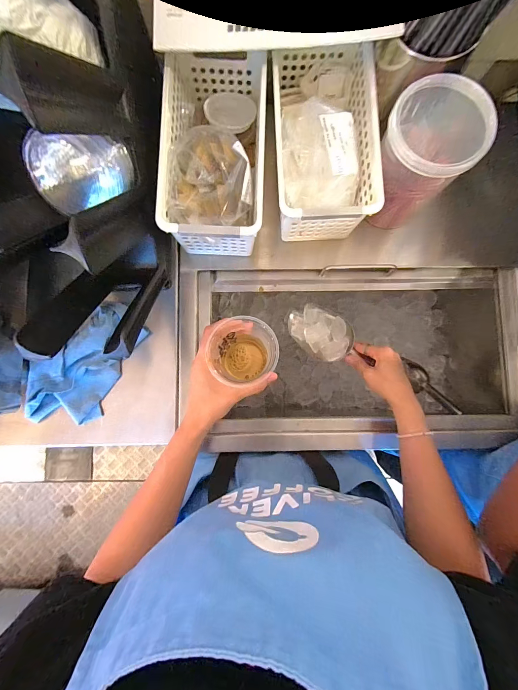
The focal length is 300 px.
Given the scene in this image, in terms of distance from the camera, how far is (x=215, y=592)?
0.569 ft

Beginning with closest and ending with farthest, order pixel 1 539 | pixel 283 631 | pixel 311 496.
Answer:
pixel 283 631 → pixel 311 496 → pixel 1 539

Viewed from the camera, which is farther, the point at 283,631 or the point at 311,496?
the point at 311,496

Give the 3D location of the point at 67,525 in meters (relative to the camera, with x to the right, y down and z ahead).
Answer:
(-0.790, 0.742, 1.221)

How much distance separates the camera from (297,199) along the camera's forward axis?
0.424 meters

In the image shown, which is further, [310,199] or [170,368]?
[170,368]

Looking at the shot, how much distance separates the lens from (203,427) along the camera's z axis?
0.376m

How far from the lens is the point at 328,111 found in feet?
1.241

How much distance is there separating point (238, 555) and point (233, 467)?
0.240 metres

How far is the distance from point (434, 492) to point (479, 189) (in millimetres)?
563

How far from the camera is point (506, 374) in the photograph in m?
0.505

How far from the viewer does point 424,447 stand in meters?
0.415

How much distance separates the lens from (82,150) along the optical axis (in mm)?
314

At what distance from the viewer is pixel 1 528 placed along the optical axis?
3.955 ft

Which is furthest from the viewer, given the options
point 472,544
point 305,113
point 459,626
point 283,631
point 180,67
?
point 180,67

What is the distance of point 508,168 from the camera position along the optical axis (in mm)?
523

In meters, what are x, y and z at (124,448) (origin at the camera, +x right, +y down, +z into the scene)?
(-0.586, 0.451, 1.291)

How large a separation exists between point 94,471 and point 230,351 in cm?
113.9

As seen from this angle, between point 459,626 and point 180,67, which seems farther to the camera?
point 180,67

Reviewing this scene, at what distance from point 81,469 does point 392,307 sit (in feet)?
4.444

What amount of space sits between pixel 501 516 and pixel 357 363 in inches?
10.34

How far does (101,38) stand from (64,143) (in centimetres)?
11.3

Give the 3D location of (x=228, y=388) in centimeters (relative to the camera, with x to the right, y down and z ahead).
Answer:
(-3.9, 5.7, 38.4)
